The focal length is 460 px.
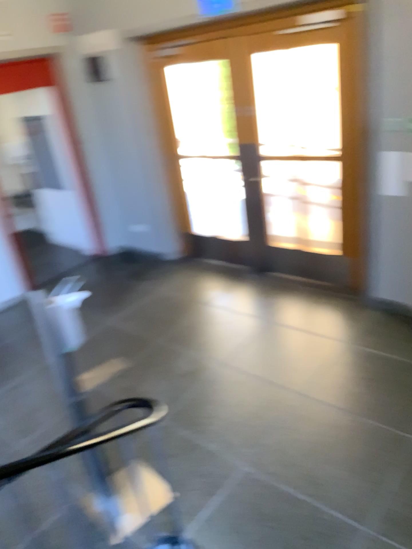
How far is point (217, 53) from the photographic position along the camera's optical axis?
4098 mm

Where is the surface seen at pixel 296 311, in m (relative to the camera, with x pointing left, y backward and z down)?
(-0.80, -4.05, 0.37)

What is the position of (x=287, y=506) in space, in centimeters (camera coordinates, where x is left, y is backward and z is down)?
(-42, -237, 122)

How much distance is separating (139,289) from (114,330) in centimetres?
82

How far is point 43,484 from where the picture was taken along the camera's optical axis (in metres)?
2.61

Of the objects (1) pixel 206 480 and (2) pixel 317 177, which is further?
(2) pixel 317 177

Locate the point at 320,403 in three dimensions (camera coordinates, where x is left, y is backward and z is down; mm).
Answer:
(-743, -2986, 873)

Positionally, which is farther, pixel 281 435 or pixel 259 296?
pixel 259 296

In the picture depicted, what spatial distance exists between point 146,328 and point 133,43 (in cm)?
290

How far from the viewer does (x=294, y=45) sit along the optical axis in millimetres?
3617

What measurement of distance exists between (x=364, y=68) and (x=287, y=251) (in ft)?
5.92

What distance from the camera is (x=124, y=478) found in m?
2.70

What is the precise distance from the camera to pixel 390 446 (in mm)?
2609

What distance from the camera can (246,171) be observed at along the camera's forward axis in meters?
4.42

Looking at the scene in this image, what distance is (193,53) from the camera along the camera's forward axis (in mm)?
4250

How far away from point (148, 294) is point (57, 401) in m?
1.68

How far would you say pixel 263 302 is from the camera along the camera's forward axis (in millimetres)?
4270

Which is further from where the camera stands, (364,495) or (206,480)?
(206,480)

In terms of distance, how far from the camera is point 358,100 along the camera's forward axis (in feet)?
11.1

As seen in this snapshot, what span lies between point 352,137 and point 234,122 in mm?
1167

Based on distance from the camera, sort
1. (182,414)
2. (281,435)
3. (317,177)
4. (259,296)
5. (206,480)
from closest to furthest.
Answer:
(206,480)
(281,435)
(182,414)
(317,177)
(259,296)

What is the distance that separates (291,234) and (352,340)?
1.28 metres

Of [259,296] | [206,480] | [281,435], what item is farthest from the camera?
[259,296]
